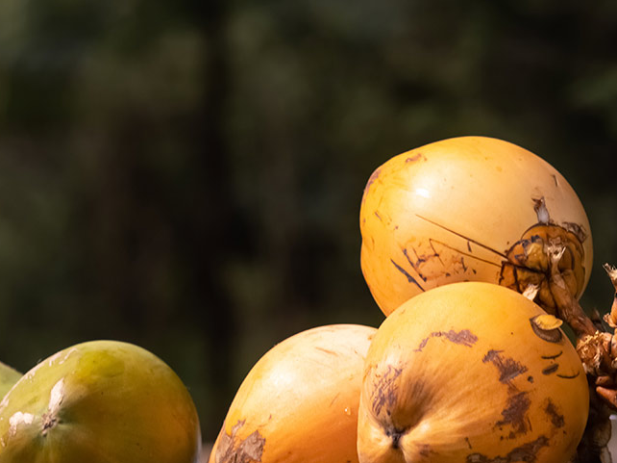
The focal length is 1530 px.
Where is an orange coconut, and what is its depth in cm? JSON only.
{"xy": [470, 395], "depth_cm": 98.6}
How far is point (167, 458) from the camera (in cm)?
114.8
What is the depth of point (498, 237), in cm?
108.3
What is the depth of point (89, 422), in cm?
110.3
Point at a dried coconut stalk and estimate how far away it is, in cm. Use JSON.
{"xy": [616, 347], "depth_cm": 102.8}
